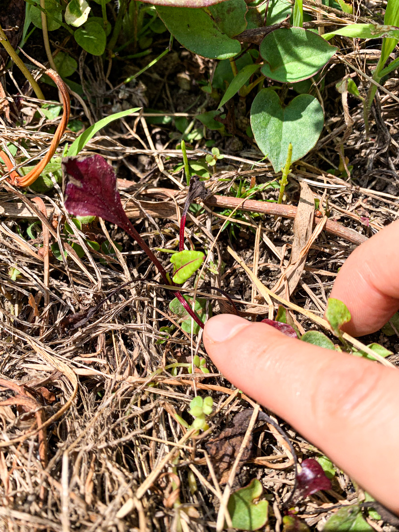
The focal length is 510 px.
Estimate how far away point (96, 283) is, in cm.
12.5
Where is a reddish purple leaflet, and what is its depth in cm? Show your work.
Location: (103, 204)
Endpoints: (65, 158), (202, 327)
Apparent size = √((202 − 65)² + (327 − 158)²) = 218 px
True size ≈ 4.7 cm
Distance = focal length × true size ÷ apparent size = 510 × 4.7 ÷ 218 = 11.0 cm
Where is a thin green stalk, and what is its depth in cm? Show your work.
Location: (285, 174)
Endpoints: (279, 202), (290, 142)
Apparent size = √((290 − 279)² + (202 − 142)²) = 61 px
True size ≈ 1.5 cm
Distance = focal length × true size ÷ apparent size = 510 × 1.5 ÷ 61 = 12.5 cm
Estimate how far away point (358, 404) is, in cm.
9.5
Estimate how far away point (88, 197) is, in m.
0.111
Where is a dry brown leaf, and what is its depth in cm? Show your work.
Location: (298, 242)
Endpoints: (287, 297), (309, 188)
Apparent size = √((309 − 287)² + (297 − 188)²) = 111 px
True size ≈ 2.9 cm
Distance = focal length × true size ÷ apparent size = 510 × 2.9 ÷ 111 = 13.3 cm
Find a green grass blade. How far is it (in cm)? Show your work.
Location: (95, 129)
Endpoints: (67, 152), (140, 107)
Apparent size = √((140 − 67)² + (152 − 107)²) = 86 px
True size ≈ 2.1 cm
Distance = focal length × true size ÷ apparent size = 510 × 2.1 ÷ 86 = 12.5 cm
